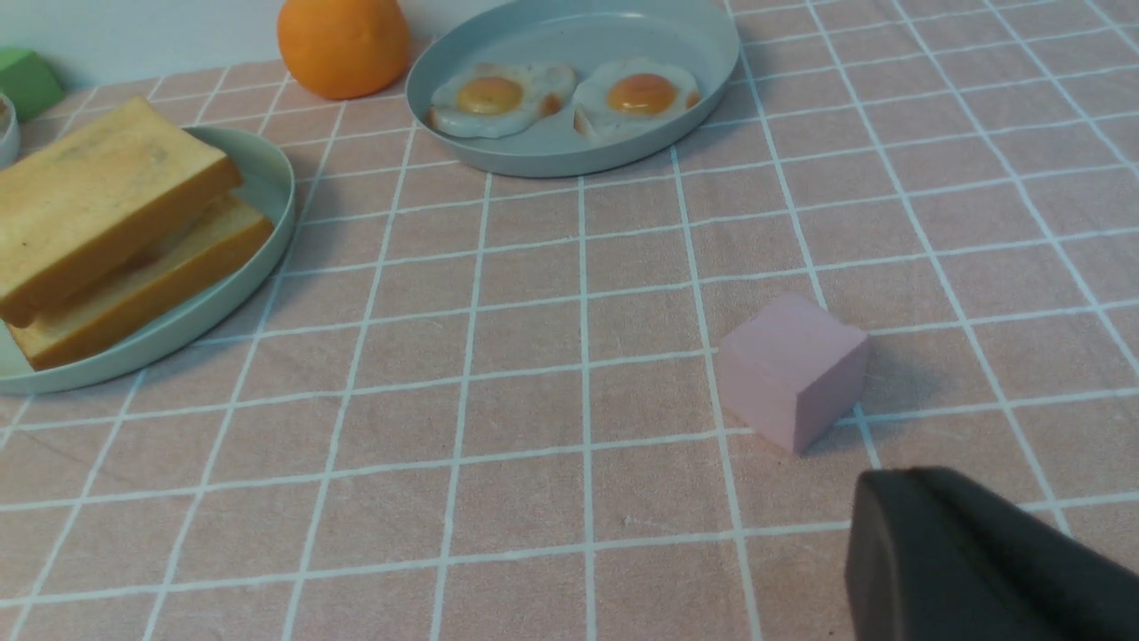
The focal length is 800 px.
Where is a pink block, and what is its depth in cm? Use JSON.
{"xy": [791, 370], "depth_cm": 28.9}
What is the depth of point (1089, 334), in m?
0.343
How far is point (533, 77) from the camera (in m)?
0.558
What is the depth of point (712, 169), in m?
0.463
